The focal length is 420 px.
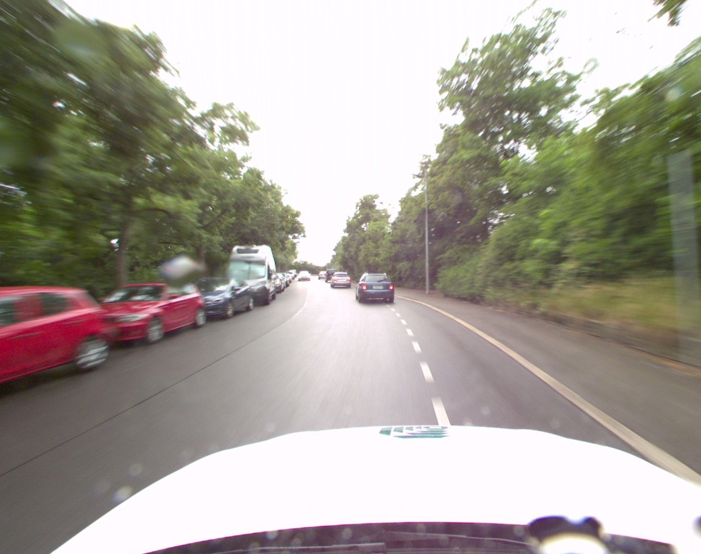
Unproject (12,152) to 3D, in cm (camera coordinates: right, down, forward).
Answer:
(-694, -259, 983)

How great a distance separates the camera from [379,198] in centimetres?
5270

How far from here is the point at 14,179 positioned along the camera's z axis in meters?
9.93

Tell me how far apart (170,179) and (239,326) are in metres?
5.55

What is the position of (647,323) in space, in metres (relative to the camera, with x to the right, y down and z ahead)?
(4.92, 0.77, 6.34)

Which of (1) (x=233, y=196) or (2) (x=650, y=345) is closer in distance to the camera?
(2) (x=650, y=345)

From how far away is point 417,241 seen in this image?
29.7 m

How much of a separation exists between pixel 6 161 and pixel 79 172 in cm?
254

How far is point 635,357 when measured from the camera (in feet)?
20.3

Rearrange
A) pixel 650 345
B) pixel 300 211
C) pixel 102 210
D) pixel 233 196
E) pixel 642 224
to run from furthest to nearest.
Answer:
pixel 300 211 > pixel 233 196 > pixel 102 210 > pixel 642 224 > pixel 650 345

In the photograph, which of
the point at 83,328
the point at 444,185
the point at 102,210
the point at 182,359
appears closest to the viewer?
the point at 83,328

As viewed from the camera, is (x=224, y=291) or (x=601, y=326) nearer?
(x=601, y=326)

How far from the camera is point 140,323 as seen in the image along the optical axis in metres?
10.2

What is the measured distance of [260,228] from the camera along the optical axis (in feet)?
108

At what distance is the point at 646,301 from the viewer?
7201 millimetres

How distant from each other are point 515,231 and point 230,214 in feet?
51.7

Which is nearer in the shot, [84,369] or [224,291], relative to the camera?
[84,369]

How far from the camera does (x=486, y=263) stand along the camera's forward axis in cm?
1627

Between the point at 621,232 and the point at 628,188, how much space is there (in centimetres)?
150

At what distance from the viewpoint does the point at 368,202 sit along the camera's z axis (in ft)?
172

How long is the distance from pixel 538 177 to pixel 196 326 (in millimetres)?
11968

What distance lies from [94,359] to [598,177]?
11.8m

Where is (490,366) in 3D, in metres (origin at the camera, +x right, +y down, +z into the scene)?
(2.22, 1.37, 6.33)
